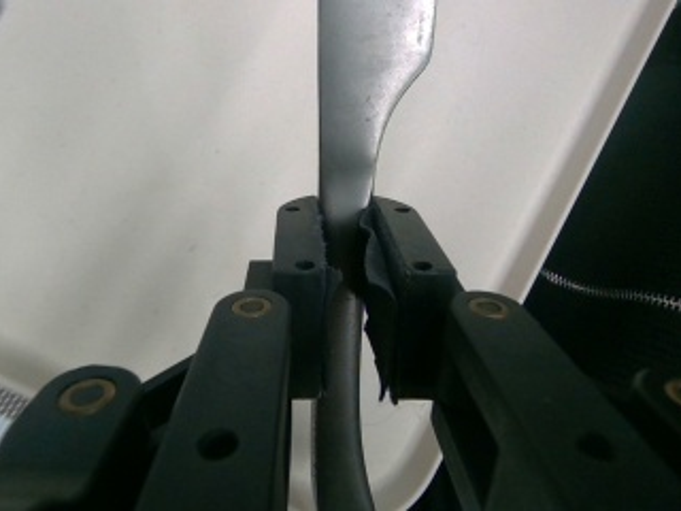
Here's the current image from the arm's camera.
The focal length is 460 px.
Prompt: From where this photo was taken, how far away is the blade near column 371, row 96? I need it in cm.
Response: 9.7

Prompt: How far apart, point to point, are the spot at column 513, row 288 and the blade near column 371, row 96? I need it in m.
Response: 0.140

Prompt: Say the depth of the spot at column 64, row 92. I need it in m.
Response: 0.140

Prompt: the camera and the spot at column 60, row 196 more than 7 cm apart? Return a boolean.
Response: true

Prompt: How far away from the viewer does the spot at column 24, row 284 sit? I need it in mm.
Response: 138

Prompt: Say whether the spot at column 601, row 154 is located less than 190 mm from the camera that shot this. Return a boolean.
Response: false

